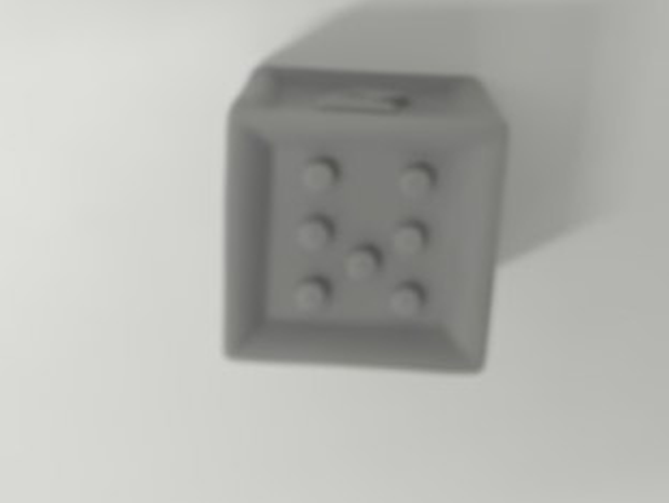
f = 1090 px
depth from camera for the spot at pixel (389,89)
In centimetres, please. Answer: 24.9
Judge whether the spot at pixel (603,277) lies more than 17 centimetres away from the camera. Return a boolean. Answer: true
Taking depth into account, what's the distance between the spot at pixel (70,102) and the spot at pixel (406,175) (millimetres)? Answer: 95
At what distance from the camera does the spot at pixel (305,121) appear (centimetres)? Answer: 21.4
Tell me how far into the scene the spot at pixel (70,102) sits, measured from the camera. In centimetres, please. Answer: 26.5
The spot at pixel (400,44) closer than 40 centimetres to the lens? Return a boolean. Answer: true
